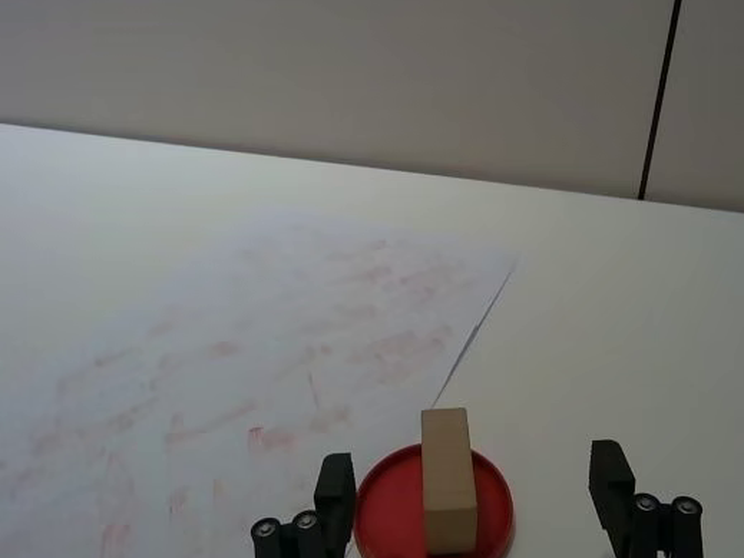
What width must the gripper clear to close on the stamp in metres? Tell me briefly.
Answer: Probably around 0.018 m.
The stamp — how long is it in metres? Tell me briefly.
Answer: Looks like 0.056 m.
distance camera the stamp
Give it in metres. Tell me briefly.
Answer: It's 0.208 m away.
